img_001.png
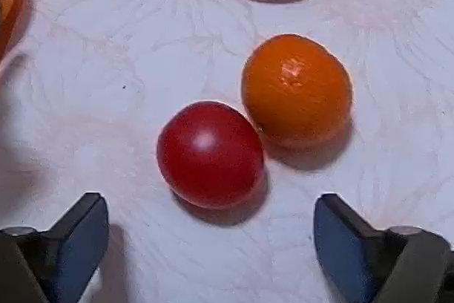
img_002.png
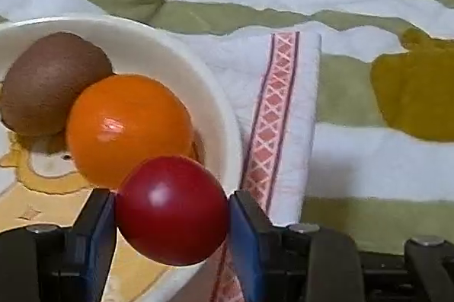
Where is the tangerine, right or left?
left
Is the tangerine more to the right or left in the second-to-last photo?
right
